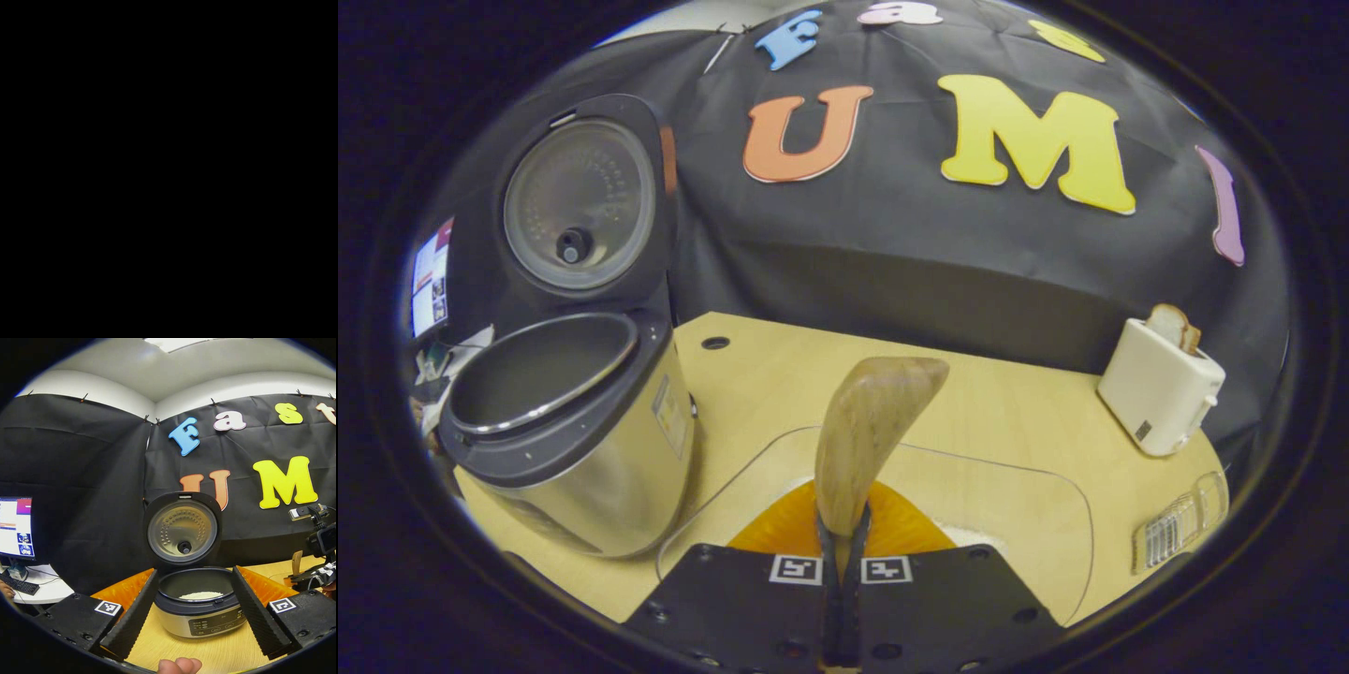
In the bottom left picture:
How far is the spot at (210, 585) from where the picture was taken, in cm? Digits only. 35.4
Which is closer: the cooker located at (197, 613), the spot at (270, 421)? cooker located at (197, 613)
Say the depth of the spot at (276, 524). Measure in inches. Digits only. 23.4
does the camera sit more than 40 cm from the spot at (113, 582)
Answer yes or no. Yes.
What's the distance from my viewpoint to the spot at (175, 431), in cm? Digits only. 102.5
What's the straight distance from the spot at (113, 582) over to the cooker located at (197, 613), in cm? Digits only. 80.0
